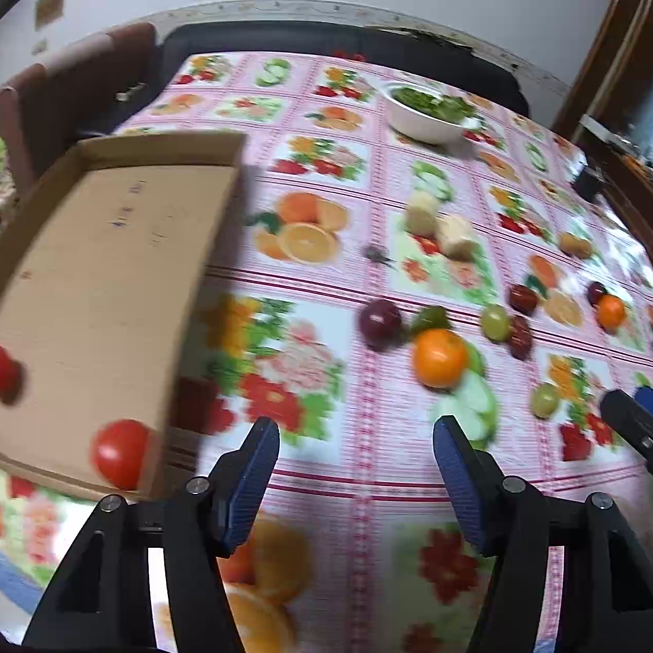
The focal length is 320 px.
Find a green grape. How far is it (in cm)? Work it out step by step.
Position in the image: (496, 322)
Opposite edges: (495, 304), (495, 343)
Size in pixels = 343 − 304 = 39 px
Actual size ≈ 2.7 cm
Depth = focal length × actual size ÷ size in pixels = 320 × 2.7 ÷ 39 = 22.2 cm
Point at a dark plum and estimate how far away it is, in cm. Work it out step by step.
Position in the image: (380, 324)
Opposite edges: (370, 300), (390, 349)
Size in pixels = √((390 − 370)² + (349 − 300)²) = 53 px
Actual size ≈ 3.1 cm
Depth = focal length × actual size ÷ size in pixels = 320 × 3.1 ÷ 53 = 18.7 cm
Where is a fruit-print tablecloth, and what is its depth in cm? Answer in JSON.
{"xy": [351, 394], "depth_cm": 17.5}
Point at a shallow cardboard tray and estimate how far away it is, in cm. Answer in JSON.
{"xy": [86, 290], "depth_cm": 15.9}
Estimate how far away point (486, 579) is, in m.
0.125
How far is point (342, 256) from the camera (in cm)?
22.9
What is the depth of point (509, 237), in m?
0.299
